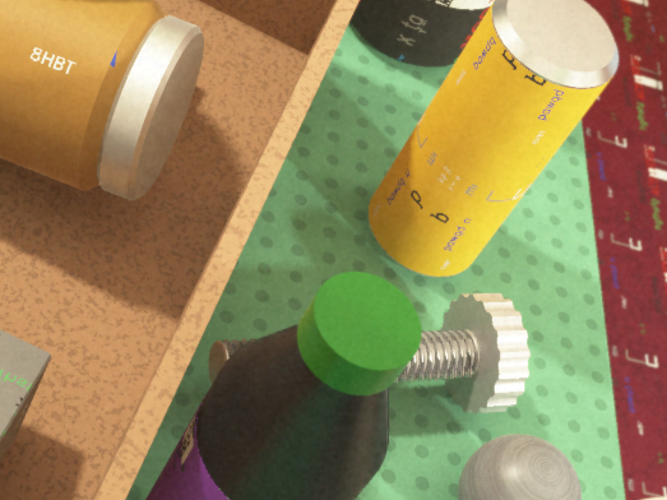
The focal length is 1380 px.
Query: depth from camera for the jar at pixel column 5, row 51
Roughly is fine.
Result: 48 cm
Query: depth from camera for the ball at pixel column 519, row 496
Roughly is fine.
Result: 50 cm
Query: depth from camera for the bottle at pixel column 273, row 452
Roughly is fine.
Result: 37 cm
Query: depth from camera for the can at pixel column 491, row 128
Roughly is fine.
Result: 52 cm
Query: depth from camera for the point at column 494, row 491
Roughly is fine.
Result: 50 cm
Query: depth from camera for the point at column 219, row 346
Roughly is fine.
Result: 50 cm
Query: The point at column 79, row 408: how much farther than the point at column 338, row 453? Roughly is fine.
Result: 13 cm
